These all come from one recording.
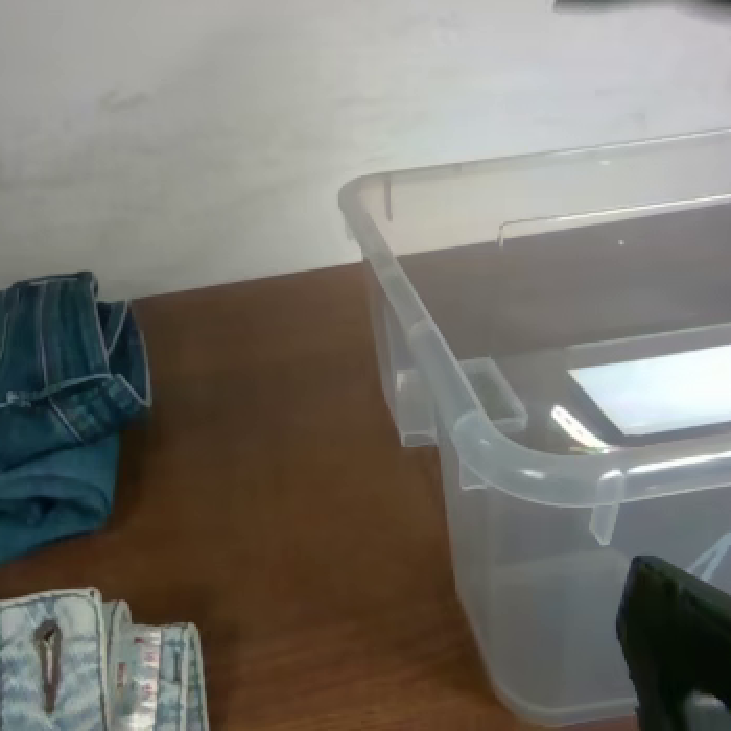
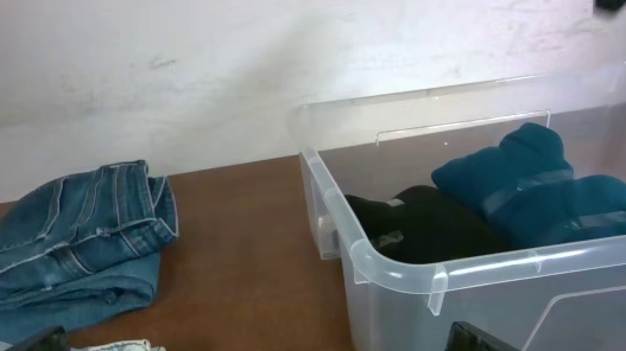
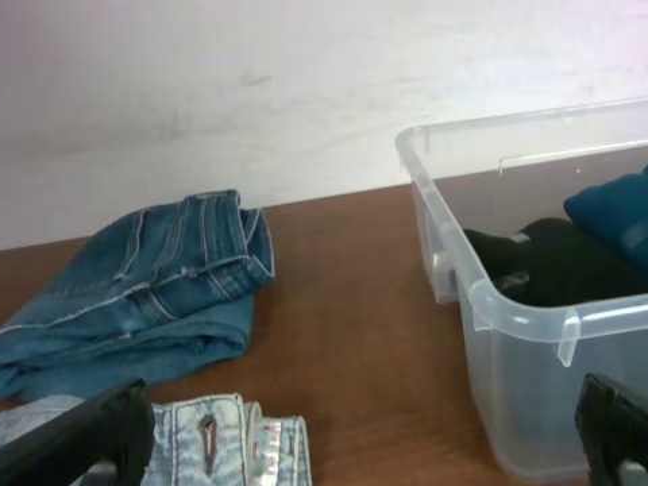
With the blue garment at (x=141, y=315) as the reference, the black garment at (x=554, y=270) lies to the right in the picture.
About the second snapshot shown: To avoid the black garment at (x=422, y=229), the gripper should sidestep left.
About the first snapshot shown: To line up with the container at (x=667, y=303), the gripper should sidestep right.
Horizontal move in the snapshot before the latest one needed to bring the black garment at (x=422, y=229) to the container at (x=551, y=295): right.
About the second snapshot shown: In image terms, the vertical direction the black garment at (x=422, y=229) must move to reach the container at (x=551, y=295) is down.
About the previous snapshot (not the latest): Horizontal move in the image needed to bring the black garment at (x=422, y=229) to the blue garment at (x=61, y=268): left.
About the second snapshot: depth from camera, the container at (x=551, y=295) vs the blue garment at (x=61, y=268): closer
